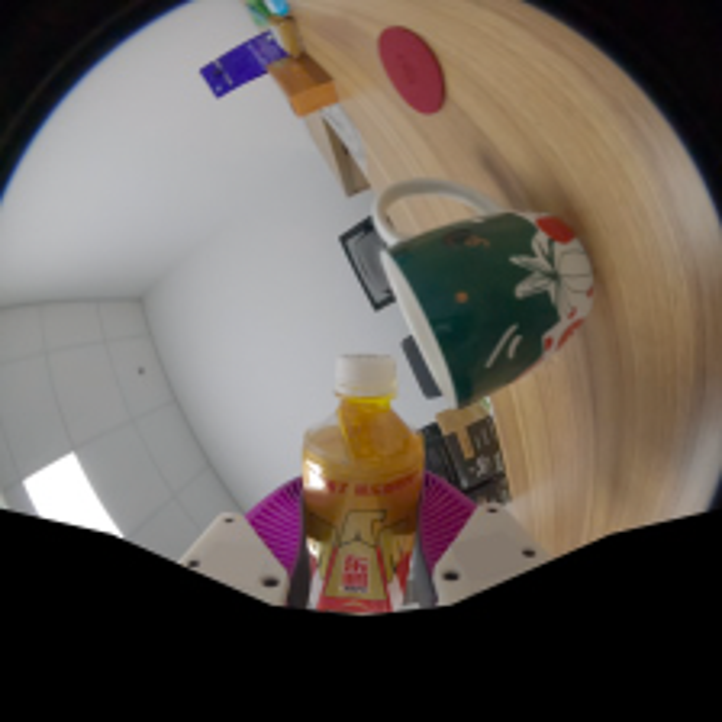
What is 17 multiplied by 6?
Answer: 17 multiplied by 6 is 102.
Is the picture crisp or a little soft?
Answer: The picture is a little soft, with fine details such as small print looking blurred.
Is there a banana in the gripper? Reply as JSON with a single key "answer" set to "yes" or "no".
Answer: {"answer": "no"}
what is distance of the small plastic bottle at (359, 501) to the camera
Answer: It's 0.10 m away.
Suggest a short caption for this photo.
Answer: Gripper holding a drink bottle near a mug
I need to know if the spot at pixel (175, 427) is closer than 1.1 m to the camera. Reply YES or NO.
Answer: NO
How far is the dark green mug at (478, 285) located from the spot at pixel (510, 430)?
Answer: Approximately 0.38 m.
